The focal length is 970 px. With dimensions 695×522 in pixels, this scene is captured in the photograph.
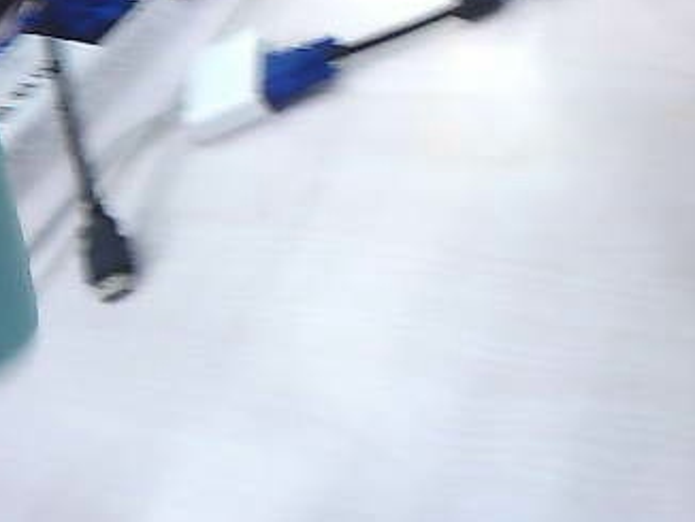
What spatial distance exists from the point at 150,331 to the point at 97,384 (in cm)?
2.9

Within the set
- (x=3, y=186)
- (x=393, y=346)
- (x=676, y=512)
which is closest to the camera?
(x=3, y=186)

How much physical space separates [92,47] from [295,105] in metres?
0.14

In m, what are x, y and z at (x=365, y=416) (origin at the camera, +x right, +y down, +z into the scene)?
(0.006, 0.052, 0.326)

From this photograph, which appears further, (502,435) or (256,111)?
(256,111)

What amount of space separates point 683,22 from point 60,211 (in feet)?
0.99

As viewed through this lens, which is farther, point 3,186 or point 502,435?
point 502,435

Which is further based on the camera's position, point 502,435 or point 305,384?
point 305,384

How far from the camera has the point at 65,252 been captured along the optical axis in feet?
1.52

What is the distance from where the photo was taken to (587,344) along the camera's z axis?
0.30 meters

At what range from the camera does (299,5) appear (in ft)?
1.69

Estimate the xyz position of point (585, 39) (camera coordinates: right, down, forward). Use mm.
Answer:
(100, -93, 398)

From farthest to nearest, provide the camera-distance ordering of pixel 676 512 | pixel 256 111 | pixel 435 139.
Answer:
pixel 256 111
pixel 435 139
pixel 676 512

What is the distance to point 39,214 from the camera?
0.49 metres

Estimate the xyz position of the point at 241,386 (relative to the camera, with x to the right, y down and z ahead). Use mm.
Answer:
(-38, 46, 360)

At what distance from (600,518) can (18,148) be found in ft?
1.20

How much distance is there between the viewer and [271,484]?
12.86 inches

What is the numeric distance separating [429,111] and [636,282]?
0.452ft

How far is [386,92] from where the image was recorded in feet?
1.42

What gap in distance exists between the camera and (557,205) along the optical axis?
34.7 centimetres

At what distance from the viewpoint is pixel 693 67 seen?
1.183 ft

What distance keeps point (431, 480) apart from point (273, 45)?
0.28 m

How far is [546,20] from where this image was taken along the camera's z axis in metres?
0.42
